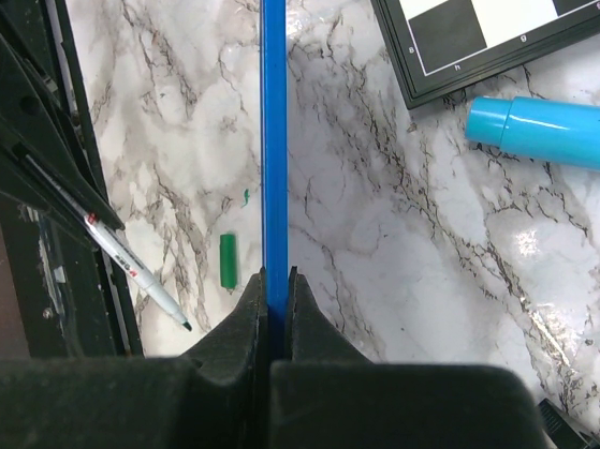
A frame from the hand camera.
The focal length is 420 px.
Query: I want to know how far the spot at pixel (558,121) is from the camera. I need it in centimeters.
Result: About 21.6 cm.
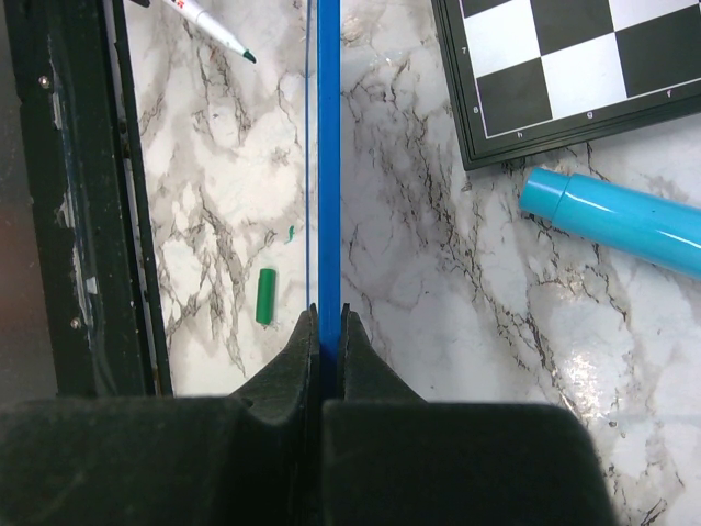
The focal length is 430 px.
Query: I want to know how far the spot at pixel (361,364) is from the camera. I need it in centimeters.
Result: About 9.9 cm.
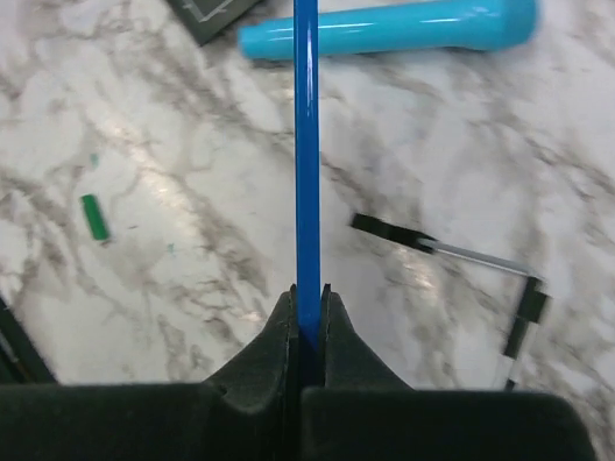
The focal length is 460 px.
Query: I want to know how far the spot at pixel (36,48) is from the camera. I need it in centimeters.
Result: About 42.2 cm.
